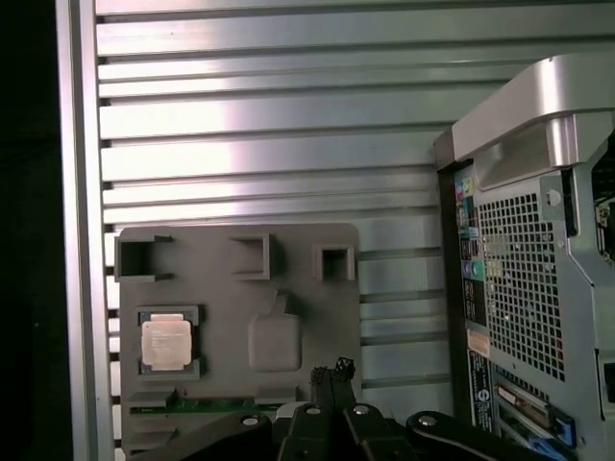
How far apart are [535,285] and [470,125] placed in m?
0.12

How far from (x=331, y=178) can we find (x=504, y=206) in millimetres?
153

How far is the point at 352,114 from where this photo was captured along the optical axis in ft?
1.18

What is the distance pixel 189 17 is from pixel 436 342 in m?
0.39

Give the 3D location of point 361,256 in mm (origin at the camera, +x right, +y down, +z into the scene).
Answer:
(52, 20, 358)

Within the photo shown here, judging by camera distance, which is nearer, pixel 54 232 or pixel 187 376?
pixel 187 376

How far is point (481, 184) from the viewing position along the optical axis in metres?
0.29

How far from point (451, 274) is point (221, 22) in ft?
1.04

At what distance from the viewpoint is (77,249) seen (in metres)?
0.35

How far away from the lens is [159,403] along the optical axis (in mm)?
319

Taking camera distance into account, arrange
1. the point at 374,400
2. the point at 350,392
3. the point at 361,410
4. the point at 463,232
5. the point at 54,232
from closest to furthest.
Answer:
the point at 361,410, the point at 350,392, the point at 463,232, the point at 374,400, the point at 54,232

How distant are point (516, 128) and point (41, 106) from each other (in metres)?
1.40

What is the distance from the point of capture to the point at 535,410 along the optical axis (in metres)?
0.27

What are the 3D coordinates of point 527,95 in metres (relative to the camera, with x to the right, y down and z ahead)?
(0.121, -0.077, 0.206)

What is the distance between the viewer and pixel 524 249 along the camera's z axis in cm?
24.5

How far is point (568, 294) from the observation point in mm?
205

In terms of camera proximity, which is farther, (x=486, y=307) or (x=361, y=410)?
(x=486, y=307)

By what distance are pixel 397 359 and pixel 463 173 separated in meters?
0.18

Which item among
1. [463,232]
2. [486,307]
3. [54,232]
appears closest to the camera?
[486,307]

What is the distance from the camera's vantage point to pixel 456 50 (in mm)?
362

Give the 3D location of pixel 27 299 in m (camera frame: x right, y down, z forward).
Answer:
(-0.871, 0.198, 1.175)

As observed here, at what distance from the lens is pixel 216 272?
34.8 centimetres

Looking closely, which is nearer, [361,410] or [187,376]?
[361,410]
